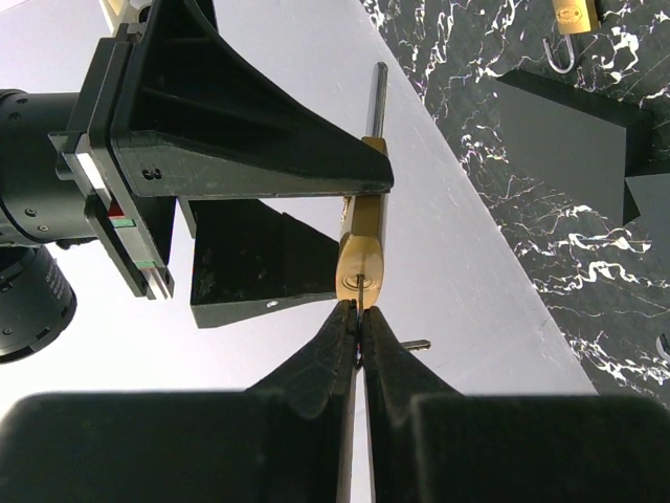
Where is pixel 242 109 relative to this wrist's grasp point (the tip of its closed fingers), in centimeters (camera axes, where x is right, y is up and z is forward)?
(-3.8, 6.6, 0.2)

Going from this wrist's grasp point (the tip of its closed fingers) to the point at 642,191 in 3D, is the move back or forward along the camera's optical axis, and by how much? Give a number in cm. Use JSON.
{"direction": "forward", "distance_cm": 18.3}

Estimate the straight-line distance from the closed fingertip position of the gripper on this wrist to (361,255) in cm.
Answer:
1.8

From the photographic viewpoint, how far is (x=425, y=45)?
59.0cm

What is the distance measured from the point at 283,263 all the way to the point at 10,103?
4.49 inches

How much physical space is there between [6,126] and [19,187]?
0.069 feet

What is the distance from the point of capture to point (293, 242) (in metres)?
0.208

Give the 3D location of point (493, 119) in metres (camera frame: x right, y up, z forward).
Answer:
(0.191, 0.158, 0.533)

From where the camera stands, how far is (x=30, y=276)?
219 millimetres

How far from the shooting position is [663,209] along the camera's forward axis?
0.322m

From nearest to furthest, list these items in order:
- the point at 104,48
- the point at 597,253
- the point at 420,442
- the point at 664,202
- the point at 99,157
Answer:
the point at 420,442, the point at 99,157, the point at 104,48, the point at 664,202, the point at 597,253

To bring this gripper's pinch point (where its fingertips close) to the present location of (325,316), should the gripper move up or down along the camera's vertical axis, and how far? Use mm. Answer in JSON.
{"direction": "down", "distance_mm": 77}

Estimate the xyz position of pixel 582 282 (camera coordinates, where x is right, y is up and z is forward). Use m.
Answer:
(0.307, -0.038, 0.537)

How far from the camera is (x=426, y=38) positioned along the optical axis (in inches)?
22.86

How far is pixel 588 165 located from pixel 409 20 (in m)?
0.341

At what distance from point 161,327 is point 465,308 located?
1.483ft

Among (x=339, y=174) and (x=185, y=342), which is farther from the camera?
(x=185, y=342)

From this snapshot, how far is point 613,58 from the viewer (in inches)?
12.75

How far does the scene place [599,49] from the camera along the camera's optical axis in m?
0.334

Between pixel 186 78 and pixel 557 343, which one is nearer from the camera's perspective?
pixel 186 78

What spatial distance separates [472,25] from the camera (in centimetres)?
47.0

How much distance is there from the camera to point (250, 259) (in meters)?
0.203

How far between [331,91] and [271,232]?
0.561 meters

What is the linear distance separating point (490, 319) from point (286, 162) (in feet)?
2.025

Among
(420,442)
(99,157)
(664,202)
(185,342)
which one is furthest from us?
(185,342)

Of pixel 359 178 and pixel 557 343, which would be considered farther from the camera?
pixel 557 343

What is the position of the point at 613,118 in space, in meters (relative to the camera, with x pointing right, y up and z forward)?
(0.212, 0.101, 0.328)
